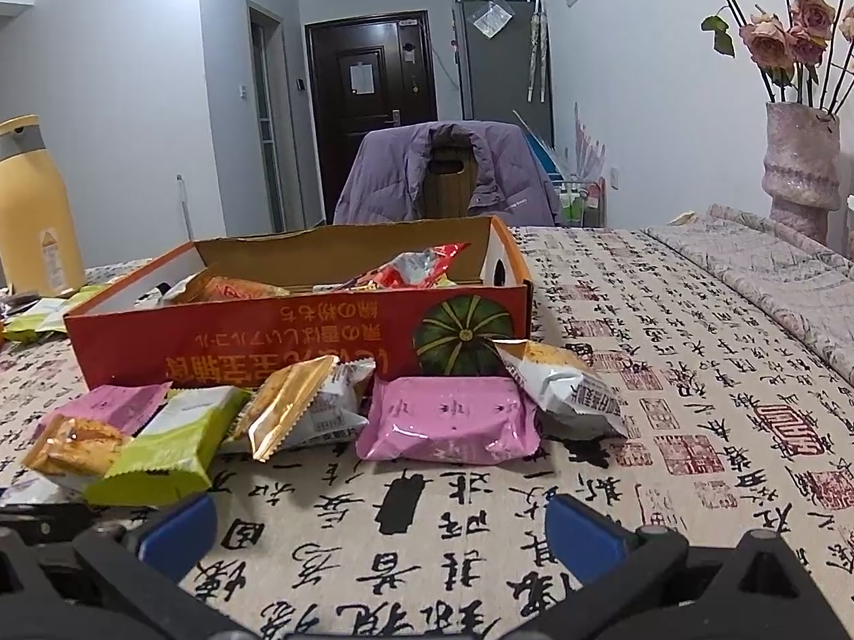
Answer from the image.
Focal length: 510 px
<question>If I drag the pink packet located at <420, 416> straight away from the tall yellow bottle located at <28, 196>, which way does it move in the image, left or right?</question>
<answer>Right</answer>
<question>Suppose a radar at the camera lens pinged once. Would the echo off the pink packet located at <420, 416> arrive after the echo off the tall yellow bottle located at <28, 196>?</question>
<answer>No</answer>
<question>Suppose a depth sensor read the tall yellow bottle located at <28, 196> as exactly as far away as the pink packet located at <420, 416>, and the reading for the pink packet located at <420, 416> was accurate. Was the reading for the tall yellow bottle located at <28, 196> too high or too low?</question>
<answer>Too low</answer>
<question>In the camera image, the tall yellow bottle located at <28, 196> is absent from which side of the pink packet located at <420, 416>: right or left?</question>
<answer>Right</answer>
